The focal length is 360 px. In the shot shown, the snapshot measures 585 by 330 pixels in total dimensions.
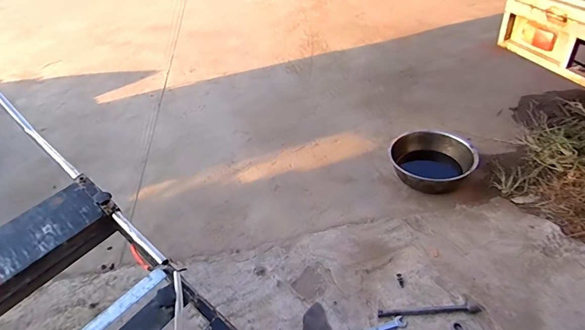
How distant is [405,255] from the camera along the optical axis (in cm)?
100.4

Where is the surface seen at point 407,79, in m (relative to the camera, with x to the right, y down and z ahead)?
(0.590, -0.440, 1.839)

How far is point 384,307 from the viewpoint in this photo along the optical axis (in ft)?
2.920

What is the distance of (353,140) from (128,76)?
4.676 feet

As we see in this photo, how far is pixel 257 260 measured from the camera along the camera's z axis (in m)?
1.011

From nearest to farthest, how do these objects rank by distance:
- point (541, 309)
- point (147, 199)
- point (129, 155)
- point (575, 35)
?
point (541, 309) < point (575, 35) < point (147, 199) < point (129, 155)

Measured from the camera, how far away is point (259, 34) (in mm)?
2352

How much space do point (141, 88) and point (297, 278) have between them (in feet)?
5.614

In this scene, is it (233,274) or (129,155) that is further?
(129,155)

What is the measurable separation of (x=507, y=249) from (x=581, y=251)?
185 millimetres

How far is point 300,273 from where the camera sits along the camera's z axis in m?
0.965

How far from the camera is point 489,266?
3.066 feet

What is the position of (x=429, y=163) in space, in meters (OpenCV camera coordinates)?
(0.493, -0.005, 1.288)

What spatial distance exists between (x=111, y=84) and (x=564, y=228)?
2.157m

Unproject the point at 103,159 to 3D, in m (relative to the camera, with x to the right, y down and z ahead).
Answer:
(-0.867, -0.027, 1.641)

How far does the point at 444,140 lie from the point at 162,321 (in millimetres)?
1080

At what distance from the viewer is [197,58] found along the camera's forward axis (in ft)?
7.473

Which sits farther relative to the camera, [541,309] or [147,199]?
[147,199]

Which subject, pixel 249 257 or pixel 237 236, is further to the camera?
pixel 237 236

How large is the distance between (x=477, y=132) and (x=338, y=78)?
64.9cm

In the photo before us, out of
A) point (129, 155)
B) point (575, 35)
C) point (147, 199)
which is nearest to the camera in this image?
point (575, 35)

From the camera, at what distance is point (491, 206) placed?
3.599 feet

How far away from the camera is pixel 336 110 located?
170.7 centimetres
